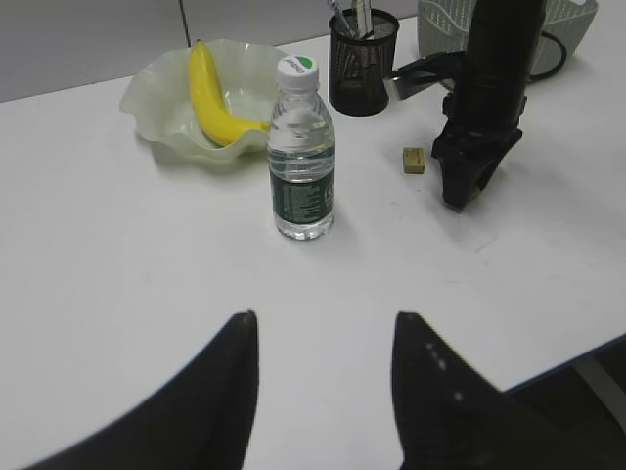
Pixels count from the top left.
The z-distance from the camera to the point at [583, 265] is 0.435 m.
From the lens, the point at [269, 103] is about 0.608 m away.
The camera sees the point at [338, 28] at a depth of 0.567 m.
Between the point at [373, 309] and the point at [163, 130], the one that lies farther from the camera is the point at [163, 130].
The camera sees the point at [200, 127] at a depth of 0.572 m.
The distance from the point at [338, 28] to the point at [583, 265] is 0.364 m.
